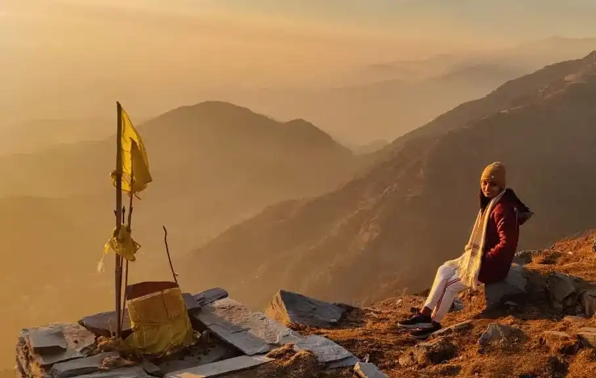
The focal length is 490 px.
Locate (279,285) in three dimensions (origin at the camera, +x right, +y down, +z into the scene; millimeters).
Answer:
(-1765, 9133, 46125)

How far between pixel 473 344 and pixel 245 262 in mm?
53399

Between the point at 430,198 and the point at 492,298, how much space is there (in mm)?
35275

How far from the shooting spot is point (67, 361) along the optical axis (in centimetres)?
534

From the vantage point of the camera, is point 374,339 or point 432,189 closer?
point 374,339

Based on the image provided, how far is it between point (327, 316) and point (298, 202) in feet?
171

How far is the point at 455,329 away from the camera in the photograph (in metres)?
6.12

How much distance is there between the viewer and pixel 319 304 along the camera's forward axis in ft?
29.5

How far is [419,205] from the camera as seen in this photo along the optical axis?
40.8m

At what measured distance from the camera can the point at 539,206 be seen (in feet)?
116

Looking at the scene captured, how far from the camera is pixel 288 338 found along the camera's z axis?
577 centimetres

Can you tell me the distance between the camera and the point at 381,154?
74625 mm

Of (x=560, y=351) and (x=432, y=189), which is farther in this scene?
(x=432, y=189)

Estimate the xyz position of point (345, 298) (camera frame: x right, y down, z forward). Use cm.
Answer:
(364, 837, 3744)

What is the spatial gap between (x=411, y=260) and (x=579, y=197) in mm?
12695

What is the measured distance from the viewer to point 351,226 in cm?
4581

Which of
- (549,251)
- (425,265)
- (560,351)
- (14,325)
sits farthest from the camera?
(14,325)

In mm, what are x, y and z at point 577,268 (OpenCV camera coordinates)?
(4329, 1236, 7578)

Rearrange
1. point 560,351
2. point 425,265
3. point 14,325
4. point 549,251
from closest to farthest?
point 560,351, point 549,251, point 425,265, point 14,325

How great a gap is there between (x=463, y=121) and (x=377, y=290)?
124 feet

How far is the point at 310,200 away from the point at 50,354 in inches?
2077

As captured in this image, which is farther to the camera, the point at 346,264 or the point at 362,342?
the point at 346,264

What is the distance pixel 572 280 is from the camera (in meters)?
6.57
